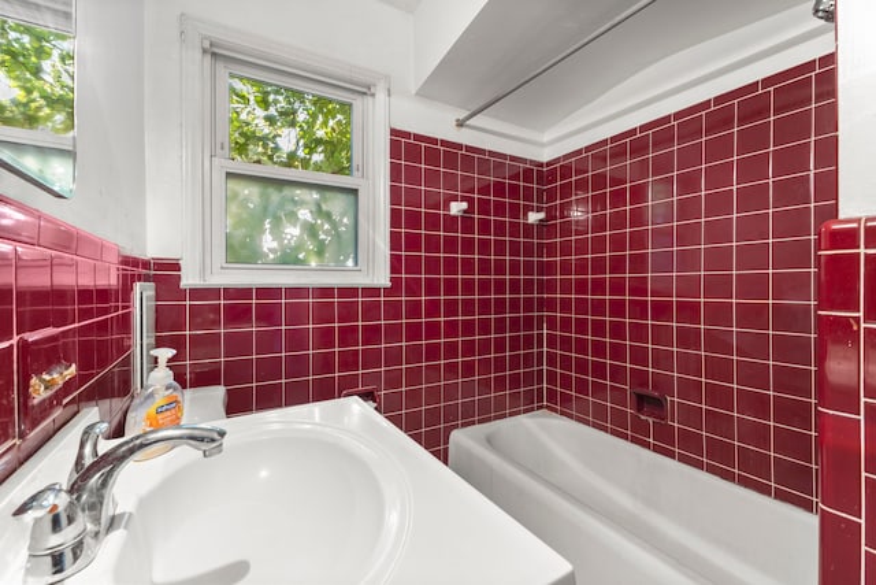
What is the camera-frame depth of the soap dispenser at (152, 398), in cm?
73.0
